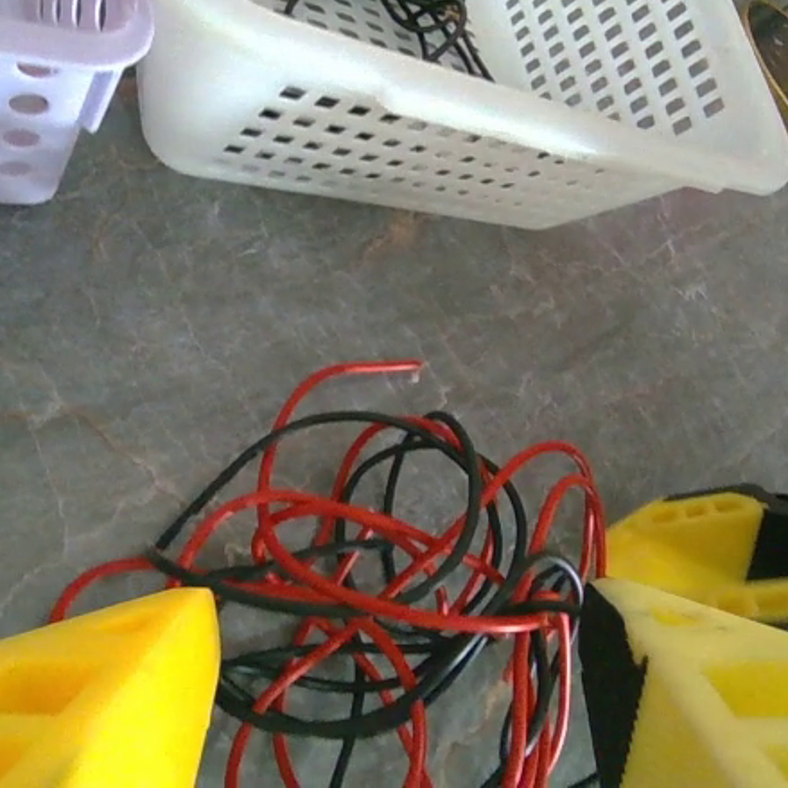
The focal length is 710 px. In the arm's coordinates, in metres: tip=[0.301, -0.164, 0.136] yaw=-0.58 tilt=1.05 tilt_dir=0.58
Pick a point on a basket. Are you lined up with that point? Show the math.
Basket: pixel (629, 96)
Going straight down, the gripper lands at: (136, 666)
Offset right in the image: about 0.166 m
Offset up in the image: about 0.243 m
Image right, in the arm's axes = (cos(yaw), sin(yaw)) = (cos(-0.58), sin(-0.58)) = (0.836, -0.548)
Image up, in the arm's axes = (-sin(yaw), cos(yaw)) = (0.548, 0.836)
Move = offset right * image right + offset up * image up = 0.166 * (0.836, -0.548) + 0.243 * (0.548, 0.836) = (0.272, 0.112) m
New position = tip + move = (0.301, -0.164) + (0.272, 0.112) = (0.573, -0.052) m
Length of the move = sqrt(0.272^2 + 0.112^2) = 0.294 m
Lined up (within 0.02 m)? 0.294 >= 0.02, so no
